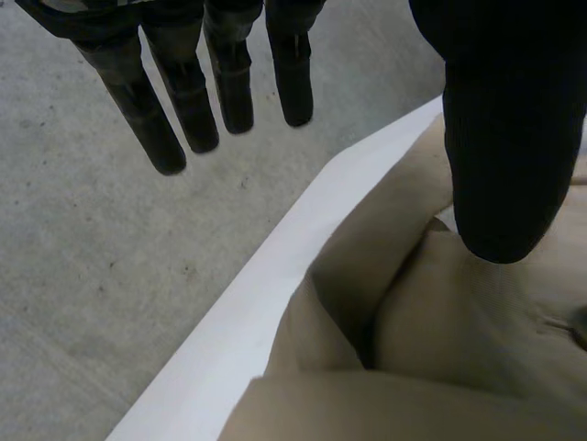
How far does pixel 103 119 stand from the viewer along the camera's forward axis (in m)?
0.598

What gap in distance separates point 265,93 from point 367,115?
1.082ft

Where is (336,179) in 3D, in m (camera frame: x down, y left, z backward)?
(-0.084, -0.080, -0.693)

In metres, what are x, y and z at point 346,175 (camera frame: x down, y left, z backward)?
(-0.090, -0.096, -0.667)

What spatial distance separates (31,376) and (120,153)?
349 millimetres

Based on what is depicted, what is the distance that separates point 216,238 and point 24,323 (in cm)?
30.8

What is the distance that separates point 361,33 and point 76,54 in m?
0.800

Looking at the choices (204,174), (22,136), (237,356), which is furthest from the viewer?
(204,174)

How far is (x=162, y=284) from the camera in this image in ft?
1.945

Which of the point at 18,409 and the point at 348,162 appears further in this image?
the point at 348,162

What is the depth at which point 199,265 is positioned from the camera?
0.635 metres

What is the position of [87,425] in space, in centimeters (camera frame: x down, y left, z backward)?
(27.9, 28.6, -49.3)

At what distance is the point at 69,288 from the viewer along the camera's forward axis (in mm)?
517

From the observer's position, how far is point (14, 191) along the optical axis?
507mm

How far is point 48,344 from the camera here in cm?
48.9

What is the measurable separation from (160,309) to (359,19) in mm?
1003

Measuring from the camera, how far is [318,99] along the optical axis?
907 mm

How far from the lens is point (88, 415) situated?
0.496m

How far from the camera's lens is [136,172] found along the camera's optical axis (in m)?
0.610

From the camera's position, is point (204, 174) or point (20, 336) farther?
point (204, 174)

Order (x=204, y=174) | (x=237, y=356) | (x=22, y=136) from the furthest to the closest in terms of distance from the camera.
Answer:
(x=204, y=174) > (x=22, y=136) > (x=237, y=356)

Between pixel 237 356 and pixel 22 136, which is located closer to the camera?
pixel 237 356

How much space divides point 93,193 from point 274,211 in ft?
1.101
